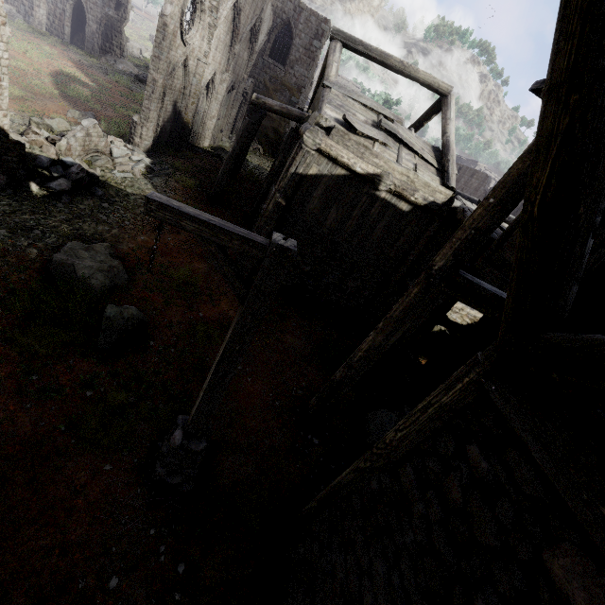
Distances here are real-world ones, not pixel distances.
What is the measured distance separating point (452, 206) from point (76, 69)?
28.0 m

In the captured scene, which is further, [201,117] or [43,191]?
[201,117]

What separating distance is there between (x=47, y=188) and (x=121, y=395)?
7616 millimetres

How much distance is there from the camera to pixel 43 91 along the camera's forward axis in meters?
16.5

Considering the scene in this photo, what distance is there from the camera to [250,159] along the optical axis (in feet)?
80.6

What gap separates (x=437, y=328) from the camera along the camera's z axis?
12.3 m

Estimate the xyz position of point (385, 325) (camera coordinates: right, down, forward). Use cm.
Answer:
(154, 43, 562)

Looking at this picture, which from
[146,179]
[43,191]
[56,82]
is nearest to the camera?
[43,191]

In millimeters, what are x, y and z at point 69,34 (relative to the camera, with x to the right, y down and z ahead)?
(-20991, -24142, 27250)

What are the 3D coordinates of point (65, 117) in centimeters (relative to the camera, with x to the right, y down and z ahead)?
(-1249, -975, 1595)

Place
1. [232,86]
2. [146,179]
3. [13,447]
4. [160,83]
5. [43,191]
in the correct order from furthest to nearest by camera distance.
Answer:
[232,86], [160,83], [146,179], [43,191], [13,447]

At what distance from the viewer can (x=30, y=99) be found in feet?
50.6

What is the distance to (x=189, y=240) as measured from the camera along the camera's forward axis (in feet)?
35.8

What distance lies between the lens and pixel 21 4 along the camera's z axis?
2570cm

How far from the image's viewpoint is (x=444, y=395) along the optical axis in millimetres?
3418

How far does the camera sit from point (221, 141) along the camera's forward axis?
24.4m

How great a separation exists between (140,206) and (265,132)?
69.4 ft

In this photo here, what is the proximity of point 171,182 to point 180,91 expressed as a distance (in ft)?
20.1

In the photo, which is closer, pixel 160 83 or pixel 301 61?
pixel 160 83

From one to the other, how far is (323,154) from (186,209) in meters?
7.16

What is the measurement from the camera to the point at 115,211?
10133mm

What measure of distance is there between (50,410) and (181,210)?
482cm

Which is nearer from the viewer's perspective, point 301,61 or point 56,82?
point 56,82
